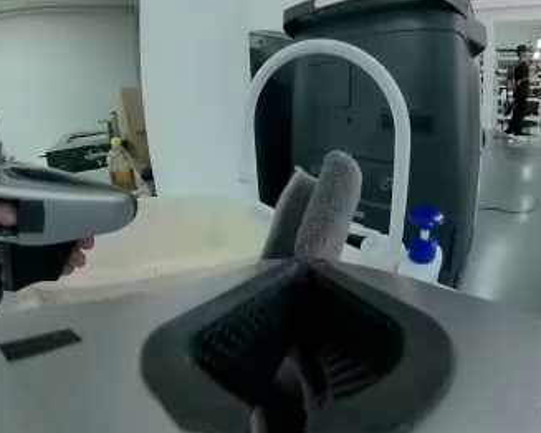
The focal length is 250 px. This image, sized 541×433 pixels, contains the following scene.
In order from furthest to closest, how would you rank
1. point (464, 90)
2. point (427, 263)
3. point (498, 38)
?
point (498, 38)
point (464, 90)
point (427, 263)

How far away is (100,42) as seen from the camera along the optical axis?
2.666 meters

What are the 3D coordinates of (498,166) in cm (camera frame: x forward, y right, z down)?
(205.5, 249.8, -39.2)

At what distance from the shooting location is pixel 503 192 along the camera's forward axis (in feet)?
5.013

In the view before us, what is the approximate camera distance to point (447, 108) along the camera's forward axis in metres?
0.415

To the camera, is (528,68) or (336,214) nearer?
(336,214)

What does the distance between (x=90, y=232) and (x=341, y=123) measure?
596mm

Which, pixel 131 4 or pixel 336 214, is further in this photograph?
pixel 131 4

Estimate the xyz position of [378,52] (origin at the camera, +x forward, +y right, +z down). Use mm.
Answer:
(449, 243, -368)

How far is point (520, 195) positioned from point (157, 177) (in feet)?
7.808

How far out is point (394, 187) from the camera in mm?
246

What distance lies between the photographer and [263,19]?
4.424 feet

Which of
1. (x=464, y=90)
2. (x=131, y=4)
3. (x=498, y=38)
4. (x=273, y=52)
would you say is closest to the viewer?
(x=464, y=90)

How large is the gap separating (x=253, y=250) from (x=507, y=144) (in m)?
4.476

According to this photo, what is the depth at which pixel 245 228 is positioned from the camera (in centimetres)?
52.7

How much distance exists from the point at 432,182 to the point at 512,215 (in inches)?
57.27

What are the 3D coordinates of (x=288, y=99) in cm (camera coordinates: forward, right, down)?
(98.4, 7.0, -49.3)

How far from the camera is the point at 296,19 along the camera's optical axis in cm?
52.1

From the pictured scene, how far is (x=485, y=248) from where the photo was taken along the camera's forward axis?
1082 mm

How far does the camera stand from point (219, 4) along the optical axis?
448mm

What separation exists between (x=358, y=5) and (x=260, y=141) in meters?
0.638

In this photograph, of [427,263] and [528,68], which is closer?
[427,263]

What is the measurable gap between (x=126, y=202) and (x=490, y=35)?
5.760 meters
